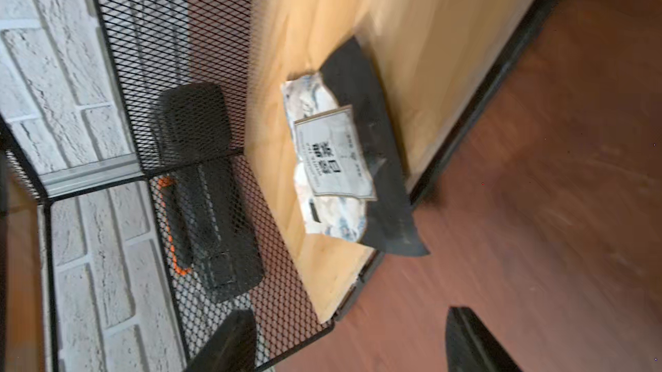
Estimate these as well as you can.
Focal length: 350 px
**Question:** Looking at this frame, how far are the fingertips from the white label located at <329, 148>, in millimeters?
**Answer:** Approximately 81 millimeters

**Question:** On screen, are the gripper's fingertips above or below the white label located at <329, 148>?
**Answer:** Below

